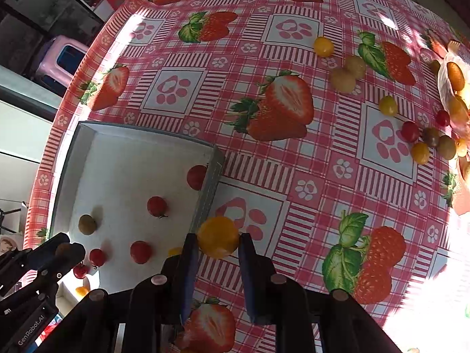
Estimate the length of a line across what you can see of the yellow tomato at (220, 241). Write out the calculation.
Real size ≈ 2.4 cm
Endpoints: (206, 220), (230, 255)
Size in the image = √((230 − 206)² + (255 − 220)²) = 42 px
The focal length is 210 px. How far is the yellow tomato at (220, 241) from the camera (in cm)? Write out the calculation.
Distance from the camera = focal length × real size ÷ size in the image = 210 × 2.4 ÷ 42 = 12.0 cm
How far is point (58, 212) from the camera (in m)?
0.229
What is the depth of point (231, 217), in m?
0.186
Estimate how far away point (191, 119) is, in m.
0.215
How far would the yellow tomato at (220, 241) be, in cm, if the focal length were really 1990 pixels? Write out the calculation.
Distance from the camera = focal length × real size ÷ size in the image = 1990 × 2.4 ÷ 42 = 113.7 cm
